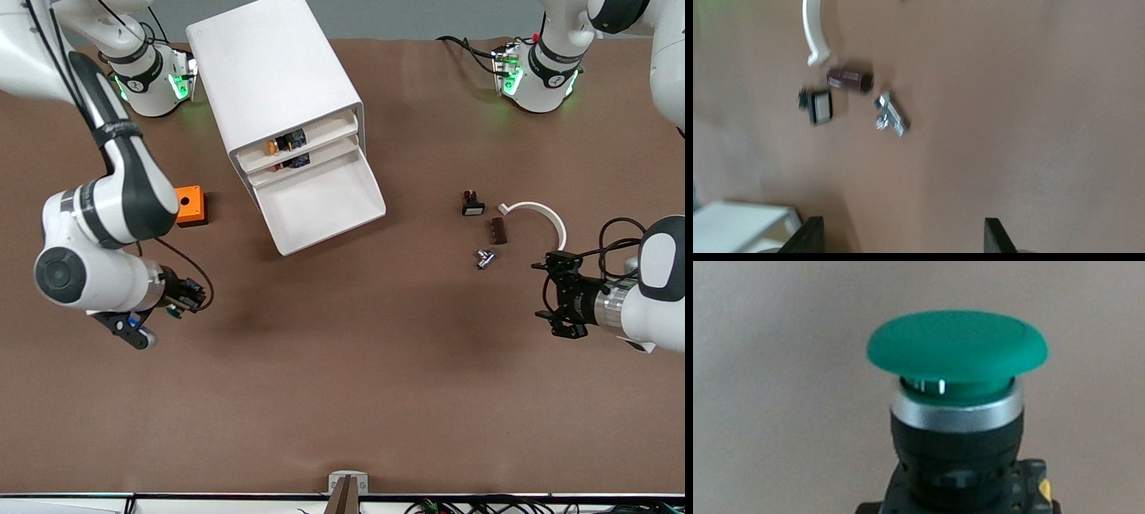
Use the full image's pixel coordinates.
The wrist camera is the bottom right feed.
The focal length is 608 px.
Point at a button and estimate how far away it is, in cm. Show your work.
Position in the image: (958, 344)
Edge pixels: (867, 351), (1048, 351)
Size in the image = 1048 − 867 = 181 px
True size ≈ 3.7 cm
Depth = focal length × true size / size in the image = 608 × 3.7 / 181 = 12.4 cm
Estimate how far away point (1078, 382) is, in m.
0.328
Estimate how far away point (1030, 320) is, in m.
0.314
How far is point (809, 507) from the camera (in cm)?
35.1
